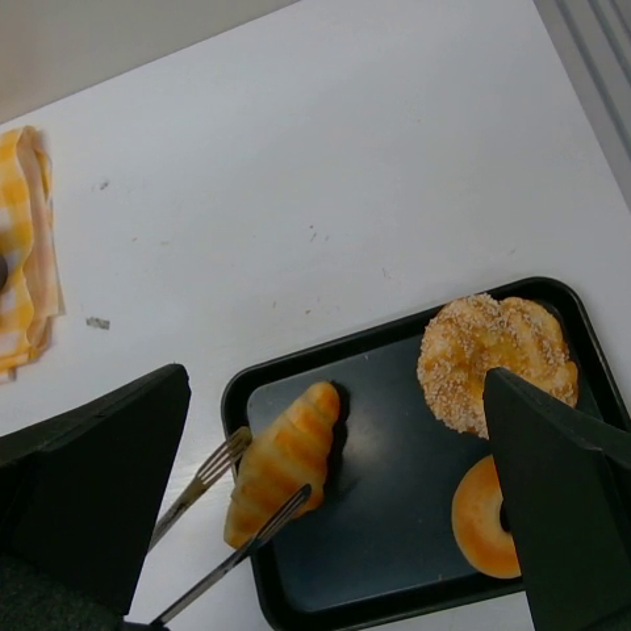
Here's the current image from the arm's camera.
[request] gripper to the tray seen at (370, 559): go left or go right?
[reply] Right.
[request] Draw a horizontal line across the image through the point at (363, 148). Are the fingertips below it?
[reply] Yes.
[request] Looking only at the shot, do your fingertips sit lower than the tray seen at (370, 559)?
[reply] No.
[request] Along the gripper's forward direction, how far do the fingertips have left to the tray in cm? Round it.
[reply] 4 cm.
